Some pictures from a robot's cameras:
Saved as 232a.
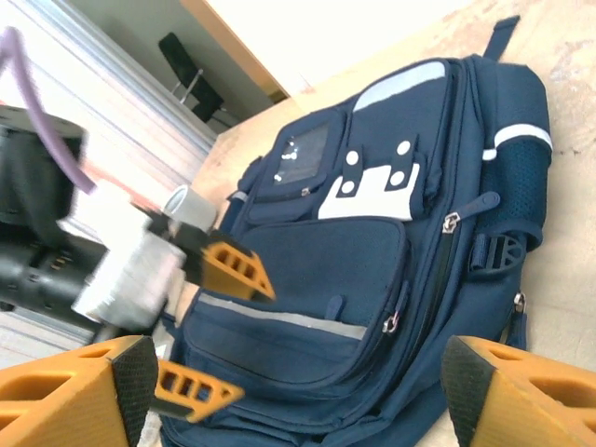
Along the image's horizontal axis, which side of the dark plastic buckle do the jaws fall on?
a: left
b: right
a
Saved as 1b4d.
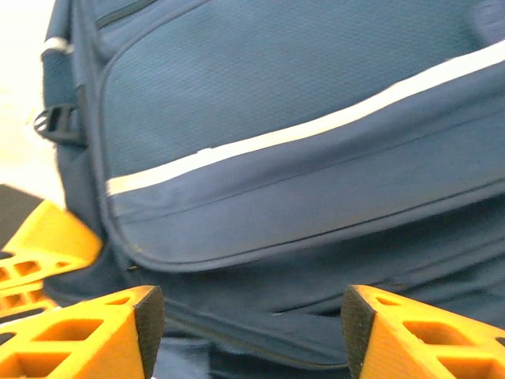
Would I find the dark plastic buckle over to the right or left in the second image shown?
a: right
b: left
b
